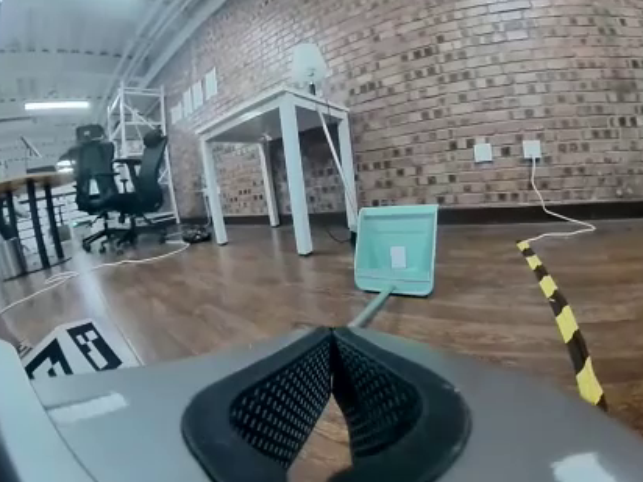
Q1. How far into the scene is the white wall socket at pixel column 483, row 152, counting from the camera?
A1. 1.091 meters or so.

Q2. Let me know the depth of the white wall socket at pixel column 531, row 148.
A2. Somewhere near 0.958 meters.

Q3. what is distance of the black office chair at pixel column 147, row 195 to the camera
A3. The depth is 1.746 meters.

